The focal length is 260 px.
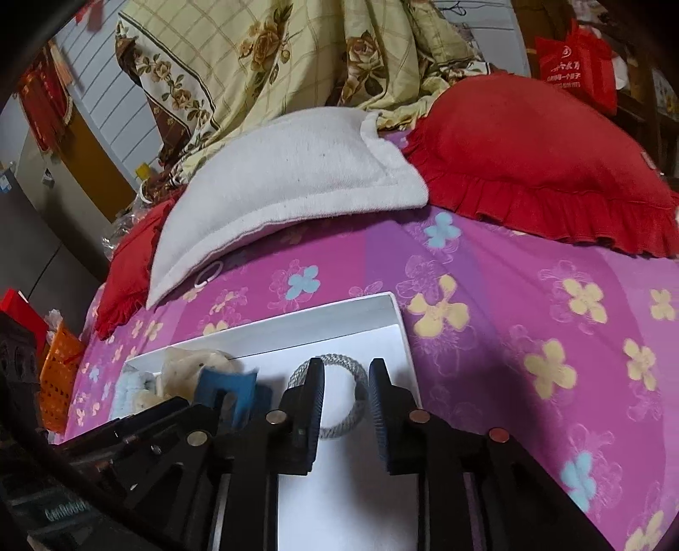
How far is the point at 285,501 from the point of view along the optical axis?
12.9 centimetres

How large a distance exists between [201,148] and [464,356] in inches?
34.21

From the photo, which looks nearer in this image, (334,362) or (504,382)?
(504,382)

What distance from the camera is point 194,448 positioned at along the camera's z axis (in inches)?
2.31

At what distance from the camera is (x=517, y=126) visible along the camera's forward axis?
6.61 inches

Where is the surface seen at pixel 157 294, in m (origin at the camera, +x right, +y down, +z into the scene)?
(-0.278, -0.010, 0.323)

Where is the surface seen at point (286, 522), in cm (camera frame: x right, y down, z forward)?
(-3.5, 14.1, 11.9)

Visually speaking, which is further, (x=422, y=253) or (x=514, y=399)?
(x=422, y=253)

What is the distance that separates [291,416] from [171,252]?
12.92 inches

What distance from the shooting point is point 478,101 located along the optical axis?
0.203 metres

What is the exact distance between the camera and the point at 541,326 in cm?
13.4

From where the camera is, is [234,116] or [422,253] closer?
[422,253]

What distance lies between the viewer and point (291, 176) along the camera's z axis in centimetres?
23.6

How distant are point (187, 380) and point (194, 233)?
18.8 cm

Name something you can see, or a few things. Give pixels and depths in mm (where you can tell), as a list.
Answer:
- silver mesh bangle (340, 398)
- pink flowered bedsheet (530, 305): 145 mm

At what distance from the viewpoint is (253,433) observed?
69 millimetres

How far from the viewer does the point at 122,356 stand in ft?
1.065

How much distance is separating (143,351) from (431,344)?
37.5 cm
